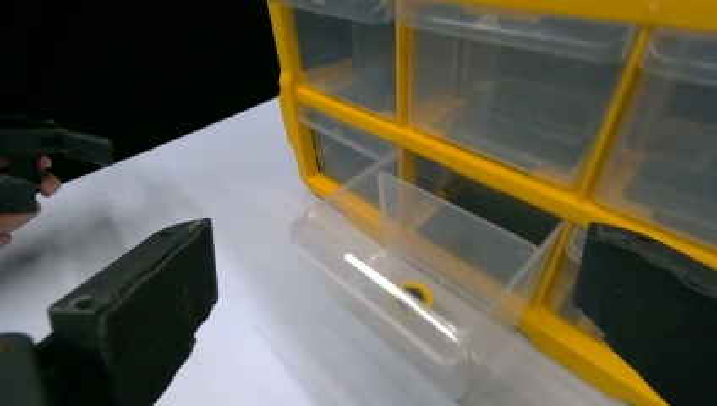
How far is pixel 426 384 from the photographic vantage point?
0.24 metres

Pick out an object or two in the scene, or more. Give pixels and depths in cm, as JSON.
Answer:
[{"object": "drawer", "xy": [440, 246], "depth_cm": 25.2}]

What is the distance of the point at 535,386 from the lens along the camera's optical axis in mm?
232

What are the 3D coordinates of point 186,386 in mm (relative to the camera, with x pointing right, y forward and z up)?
(-119, 254, -128)

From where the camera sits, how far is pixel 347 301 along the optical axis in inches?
11.12

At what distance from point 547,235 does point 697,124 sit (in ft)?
0.31

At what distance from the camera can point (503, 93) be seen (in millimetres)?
194

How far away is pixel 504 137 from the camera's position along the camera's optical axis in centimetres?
20.5

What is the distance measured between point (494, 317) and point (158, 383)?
0.15 metres

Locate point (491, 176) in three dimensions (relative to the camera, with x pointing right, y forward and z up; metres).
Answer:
(0.079, 0.218, 0.015)

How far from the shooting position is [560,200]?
192 millimetres

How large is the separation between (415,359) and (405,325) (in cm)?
8.7

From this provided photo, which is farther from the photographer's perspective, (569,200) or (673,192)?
(569,200)

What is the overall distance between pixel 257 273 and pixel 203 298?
9.97 inches

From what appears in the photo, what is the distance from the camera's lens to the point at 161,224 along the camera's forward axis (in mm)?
391

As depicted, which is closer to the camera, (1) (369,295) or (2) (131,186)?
(1) (369,295)

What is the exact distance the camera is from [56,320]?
0.05m
